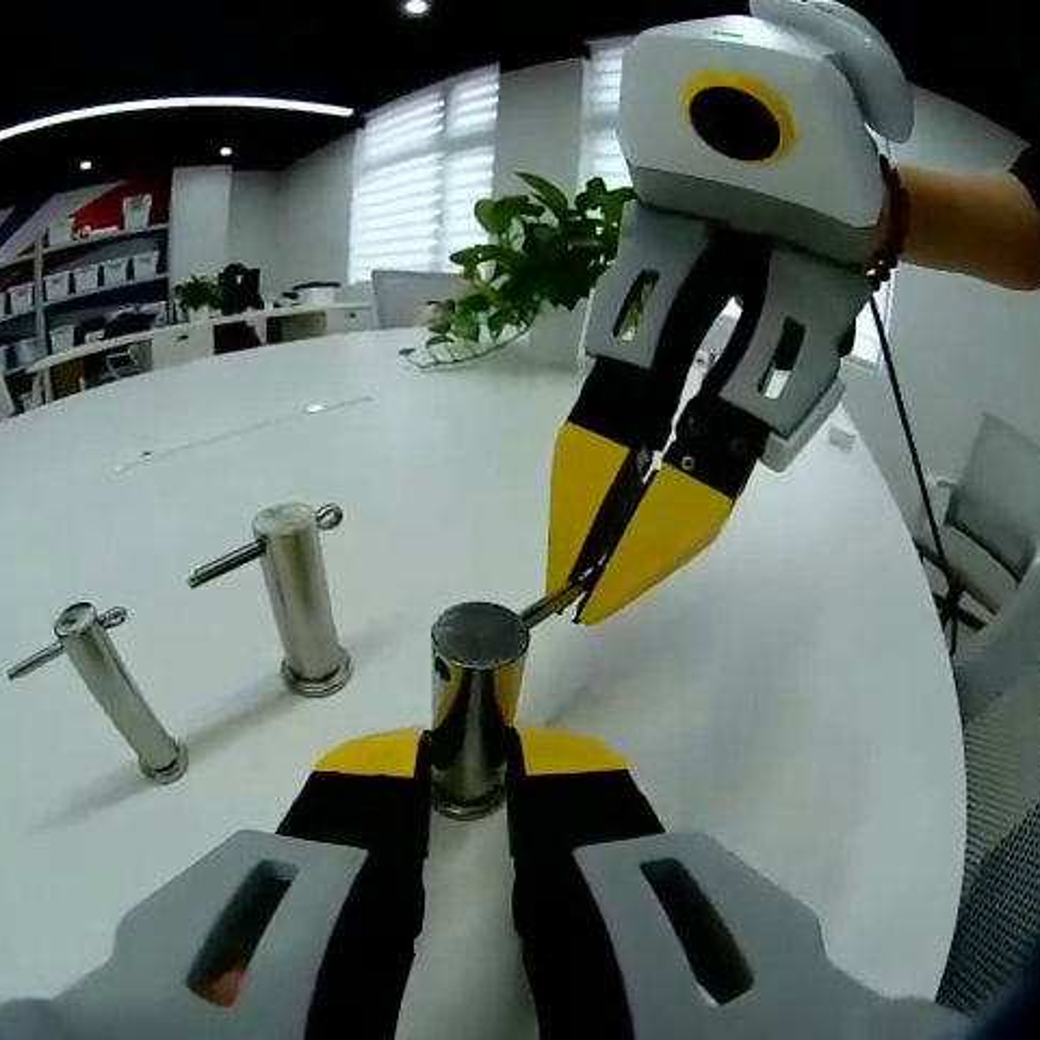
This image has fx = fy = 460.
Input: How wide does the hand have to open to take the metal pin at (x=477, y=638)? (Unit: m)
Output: I'd put it at 0.018 m.
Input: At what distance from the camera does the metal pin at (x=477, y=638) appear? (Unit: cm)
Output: Roughly 9.1 cm.
